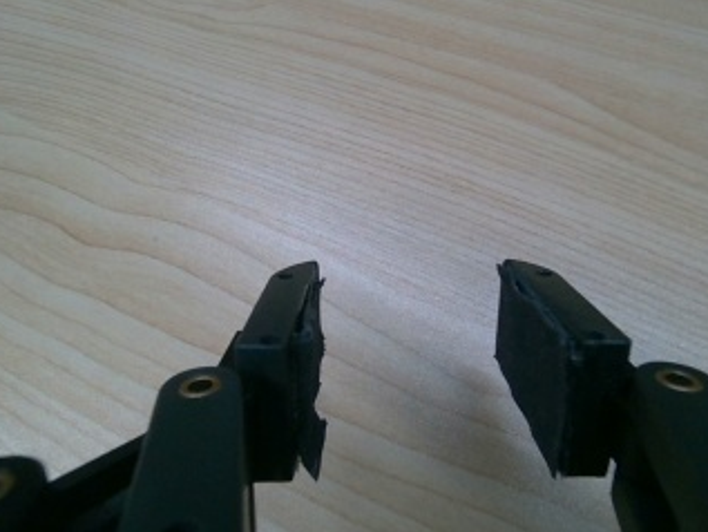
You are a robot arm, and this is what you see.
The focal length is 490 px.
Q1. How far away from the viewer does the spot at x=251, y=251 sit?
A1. 15.2 centimeters.

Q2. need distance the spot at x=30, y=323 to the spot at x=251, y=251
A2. 6.9 centimeters.

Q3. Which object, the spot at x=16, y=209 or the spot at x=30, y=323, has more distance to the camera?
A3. The spot at x=16, y=209.

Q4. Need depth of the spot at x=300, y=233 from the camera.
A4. 15.3 centimeters.

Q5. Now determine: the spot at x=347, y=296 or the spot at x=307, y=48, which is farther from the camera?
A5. The spot at x=307, y=48.

